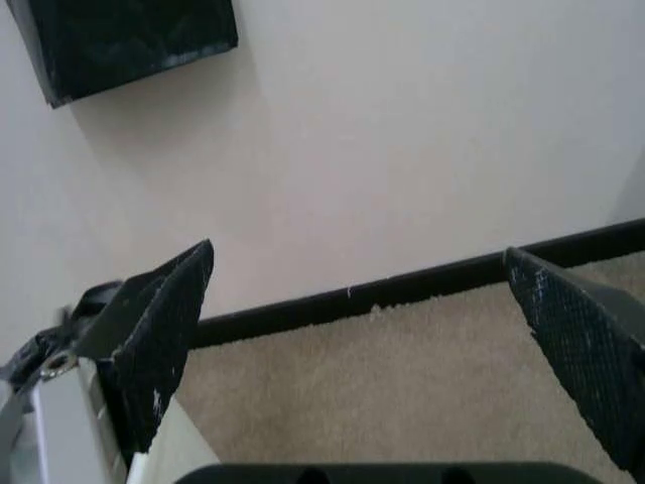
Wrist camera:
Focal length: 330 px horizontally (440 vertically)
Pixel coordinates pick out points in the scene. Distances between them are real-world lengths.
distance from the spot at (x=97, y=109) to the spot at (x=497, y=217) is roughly 667 millimetres
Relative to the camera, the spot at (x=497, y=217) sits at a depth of 569 millimetres.
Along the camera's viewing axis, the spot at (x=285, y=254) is 604 millimetres out.
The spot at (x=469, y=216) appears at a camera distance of 568 millimetres.
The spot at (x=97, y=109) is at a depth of 496 millimetres.
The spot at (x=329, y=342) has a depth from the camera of 623 millimetres.
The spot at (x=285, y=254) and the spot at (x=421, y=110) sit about 295 millimetres from each other.
